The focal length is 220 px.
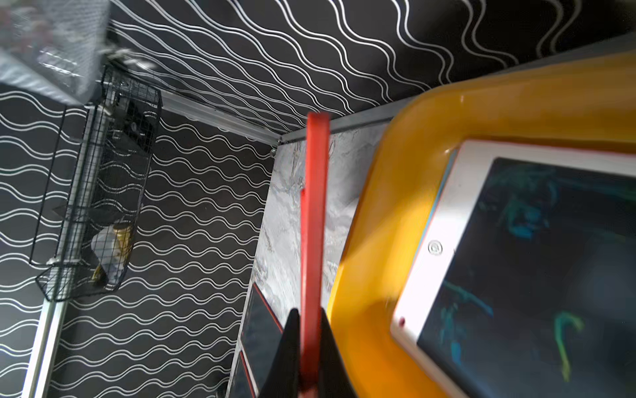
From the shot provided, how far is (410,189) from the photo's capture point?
21.7 cm

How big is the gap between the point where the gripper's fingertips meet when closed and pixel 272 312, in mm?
421

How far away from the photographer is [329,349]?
71 millimetres

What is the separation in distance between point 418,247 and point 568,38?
18.7 cm

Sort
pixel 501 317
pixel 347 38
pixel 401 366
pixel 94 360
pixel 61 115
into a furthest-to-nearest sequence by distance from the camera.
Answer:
pixel 94 360 → pixel 61 115 → pixel 347 38 → pixel 401 366 → pixel 501 317

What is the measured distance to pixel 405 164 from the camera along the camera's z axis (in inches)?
8.11

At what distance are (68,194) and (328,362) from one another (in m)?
0.64

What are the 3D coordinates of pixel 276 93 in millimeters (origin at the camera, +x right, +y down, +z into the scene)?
(-60, -173, 403)

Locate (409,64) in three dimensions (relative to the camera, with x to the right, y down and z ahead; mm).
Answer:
(109, -132, 240)

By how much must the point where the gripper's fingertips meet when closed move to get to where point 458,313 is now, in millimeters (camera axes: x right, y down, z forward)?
(125, 41, 91)

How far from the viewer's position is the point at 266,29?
0.25 metres

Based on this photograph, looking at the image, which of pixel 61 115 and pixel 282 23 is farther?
pixel 61 115

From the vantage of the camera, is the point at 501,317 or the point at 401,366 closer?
the point at 501,317

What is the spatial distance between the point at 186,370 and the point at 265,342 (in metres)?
0.32

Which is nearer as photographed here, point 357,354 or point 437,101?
point 437,101

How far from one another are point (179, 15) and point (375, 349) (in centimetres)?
41.4

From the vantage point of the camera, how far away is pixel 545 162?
0.15 meters

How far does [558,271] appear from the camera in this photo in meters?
0.14

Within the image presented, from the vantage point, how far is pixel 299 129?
539mm

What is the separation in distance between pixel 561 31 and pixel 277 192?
0.50m

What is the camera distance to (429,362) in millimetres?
196

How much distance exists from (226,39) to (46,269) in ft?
1.76

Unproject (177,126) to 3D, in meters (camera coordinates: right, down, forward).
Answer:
(-0.330, -0.161, 0.555)

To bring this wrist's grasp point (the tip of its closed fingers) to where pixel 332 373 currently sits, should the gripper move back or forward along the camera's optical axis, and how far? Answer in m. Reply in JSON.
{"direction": "back", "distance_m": 0.033}

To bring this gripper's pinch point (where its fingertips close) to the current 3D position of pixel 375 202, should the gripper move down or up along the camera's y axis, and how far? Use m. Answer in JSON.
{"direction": "up", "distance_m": 0.045}

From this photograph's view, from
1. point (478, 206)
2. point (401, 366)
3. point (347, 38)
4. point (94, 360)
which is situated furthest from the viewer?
point (94, 360)

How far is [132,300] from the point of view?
53.9cm
